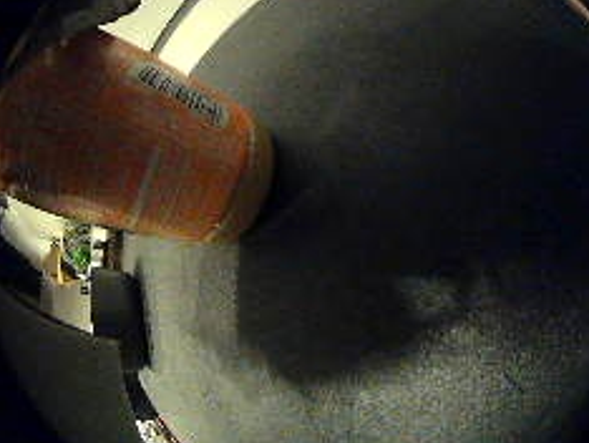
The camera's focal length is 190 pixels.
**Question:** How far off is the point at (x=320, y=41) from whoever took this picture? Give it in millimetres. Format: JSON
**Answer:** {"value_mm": 88}

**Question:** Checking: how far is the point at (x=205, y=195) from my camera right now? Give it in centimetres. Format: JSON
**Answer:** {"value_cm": 7.1}

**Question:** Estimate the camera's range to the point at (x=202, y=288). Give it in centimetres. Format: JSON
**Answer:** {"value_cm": 11.5}

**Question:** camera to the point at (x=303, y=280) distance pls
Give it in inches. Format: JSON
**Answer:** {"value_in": 2.8}

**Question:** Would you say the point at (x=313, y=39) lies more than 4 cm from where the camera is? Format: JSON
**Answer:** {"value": true}

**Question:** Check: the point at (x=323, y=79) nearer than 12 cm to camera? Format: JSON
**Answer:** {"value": true}

